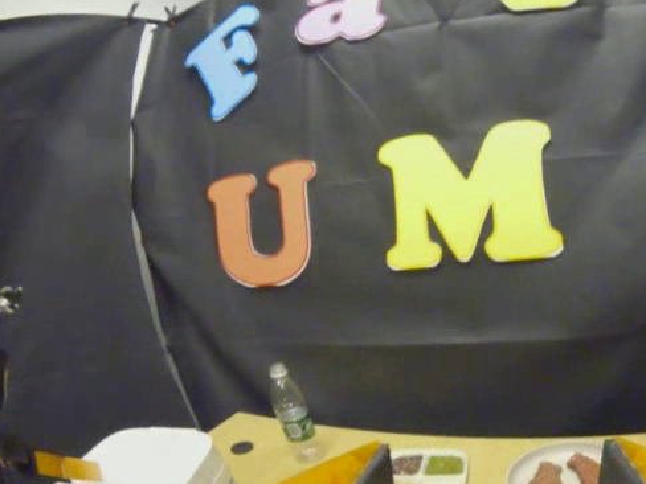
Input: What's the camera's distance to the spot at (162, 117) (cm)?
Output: 109.7 centimetres
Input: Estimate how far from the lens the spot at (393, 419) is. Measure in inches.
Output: 33.7 inches
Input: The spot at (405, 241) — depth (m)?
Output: 0.855 metres
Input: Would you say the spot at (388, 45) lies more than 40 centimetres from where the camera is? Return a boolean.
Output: true
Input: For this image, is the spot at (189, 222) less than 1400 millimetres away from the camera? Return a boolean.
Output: true
